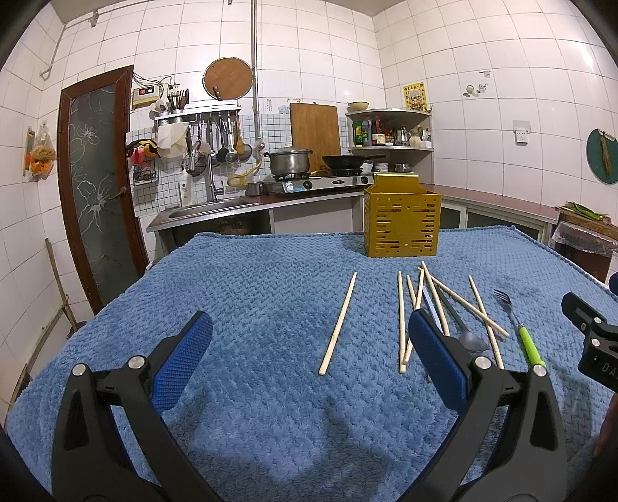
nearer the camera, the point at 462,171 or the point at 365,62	The point at 462,171
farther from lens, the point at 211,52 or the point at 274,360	The point at 211,52
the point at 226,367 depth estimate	0.22 m
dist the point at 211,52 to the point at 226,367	1.93 m
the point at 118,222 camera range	1.27 m
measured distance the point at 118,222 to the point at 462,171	2.60 m
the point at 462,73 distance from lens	1.20 m
